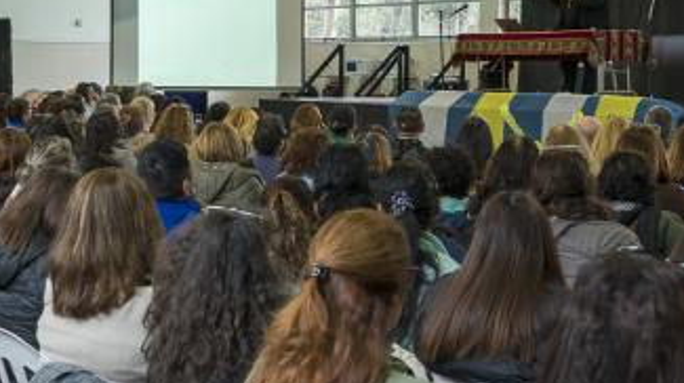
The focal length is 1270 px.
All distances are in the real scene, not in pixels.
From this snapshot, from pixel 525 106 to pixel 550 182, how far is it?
745cm

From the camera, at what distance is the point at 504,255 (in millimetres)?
3032

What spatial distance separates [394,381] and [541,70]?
50.1 feet

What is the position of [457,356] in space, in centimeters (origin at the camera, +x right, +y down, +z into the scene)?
(26, 38, 298)

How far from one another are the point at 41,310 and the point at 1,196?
1402mm

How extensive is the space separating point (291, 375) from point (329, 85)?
1586 cm

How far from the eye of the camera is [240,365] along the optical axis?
2430 millimetres

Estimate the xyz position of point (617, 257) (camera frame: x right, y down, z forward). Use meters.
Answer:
(0.40, 0.10, 1.88)

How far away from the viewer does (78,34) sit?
17886 millimetres

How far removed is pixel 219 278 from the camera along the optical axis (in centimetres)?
244

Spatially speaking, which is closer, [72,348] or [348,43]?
[72,348]

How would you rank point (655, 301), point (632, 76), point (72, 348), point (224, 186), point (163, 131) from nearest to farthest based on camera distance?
point (655, 301) < point (72, 348) < point (224, 186) < point (163, 131) < point (632, 76)

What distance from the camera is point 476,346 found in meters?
2.96

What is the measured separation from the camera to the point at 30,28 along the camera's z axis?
57.3 feet

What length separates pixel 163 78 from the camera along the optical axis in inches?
621

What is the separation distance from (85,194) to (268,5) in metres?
13.1

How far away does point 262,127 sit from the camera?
23.2ft

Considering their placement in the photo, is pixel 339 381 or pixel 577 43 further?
pixel 577 43

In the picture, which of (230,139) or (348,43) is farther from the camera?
(348,43)

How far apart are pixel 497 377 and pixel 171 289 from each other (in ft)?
2.68

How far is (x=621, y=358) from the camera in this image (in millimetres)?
1750

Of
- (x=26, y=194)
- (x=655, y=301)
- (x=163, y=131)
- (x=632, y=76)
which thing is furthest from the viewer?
(x=632, y=76)

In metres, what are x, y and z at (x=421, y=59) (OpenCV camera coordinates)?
(1.20, -2.00, 19.40)
